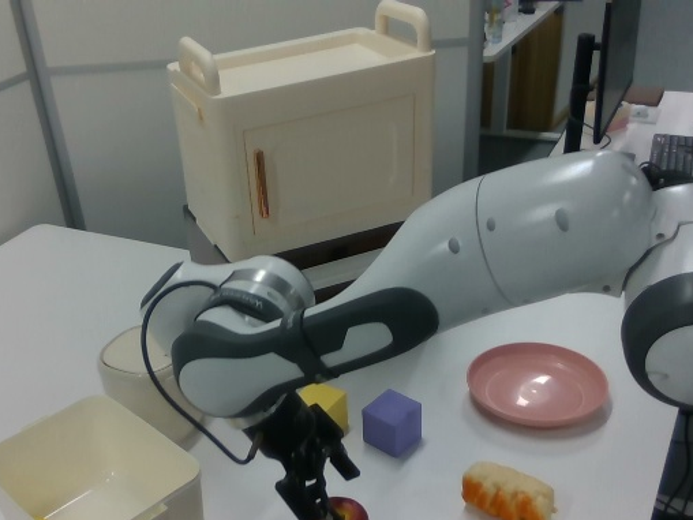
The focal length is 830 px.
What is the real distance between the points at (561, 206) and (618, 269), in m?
0.07
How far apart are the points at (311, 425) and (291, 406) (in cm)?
3.5
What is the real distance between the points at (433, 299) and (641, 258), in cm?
15.5
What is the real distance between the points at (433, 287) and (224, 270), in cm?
24.4
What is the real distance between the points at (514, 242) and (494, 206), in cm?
3.2
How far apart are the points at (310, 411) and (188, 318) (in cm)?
18.3
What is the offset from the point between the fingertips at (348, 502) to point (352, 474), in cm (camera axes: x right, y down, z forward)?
0.8, -2.8, 3.3
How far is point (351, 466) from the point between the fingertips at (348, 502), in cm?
4.7
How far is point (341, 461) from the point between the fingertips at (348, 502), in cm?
5.1
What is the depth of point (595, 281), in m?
0.63
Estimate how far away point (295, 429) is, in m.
0.90
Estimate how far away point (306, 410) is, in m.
0.91
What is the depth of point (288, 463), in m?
0.91
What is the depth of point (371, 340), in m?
0.67
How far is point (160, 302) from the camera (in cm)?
83.0
